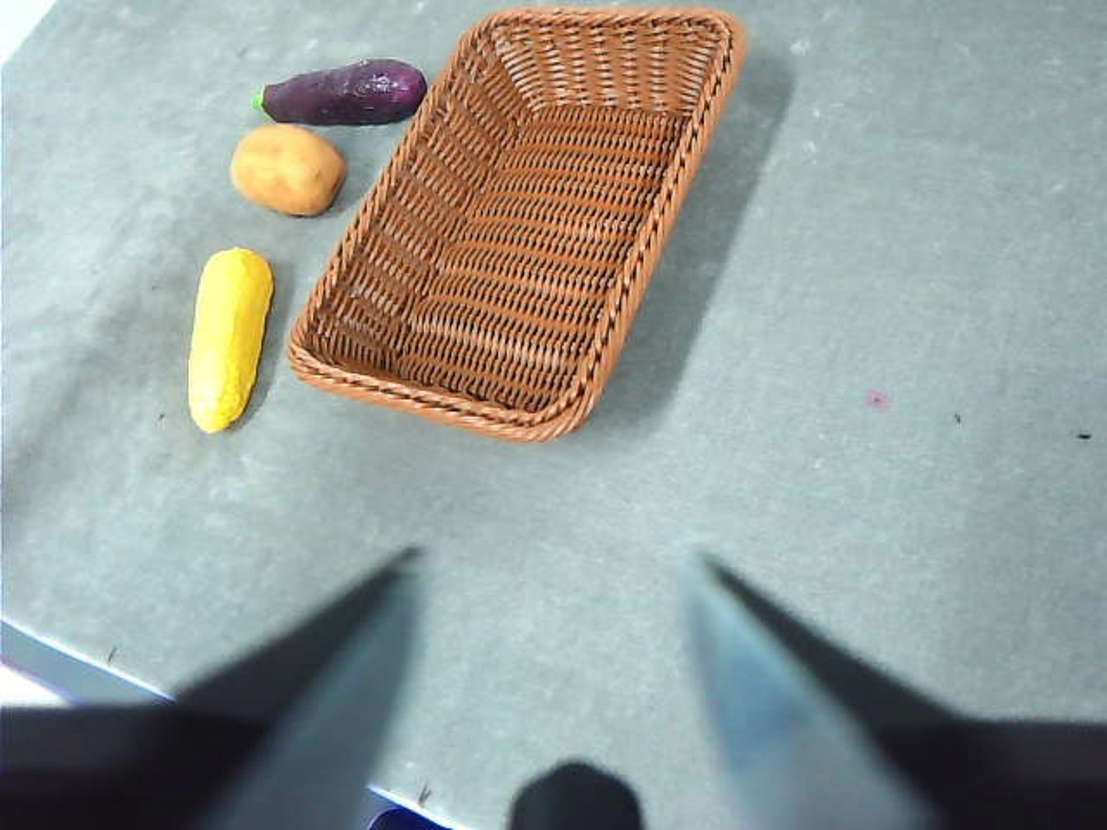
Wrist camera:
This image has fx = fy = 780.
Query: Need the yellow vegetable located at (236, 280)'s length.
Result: 0.124m.
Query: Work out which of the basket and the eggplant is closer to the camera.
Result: The basket.
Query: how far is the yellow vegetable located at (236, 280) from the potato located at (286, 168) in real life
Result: 0.089m.
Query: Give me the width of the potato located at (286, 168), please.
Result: 0.075m.
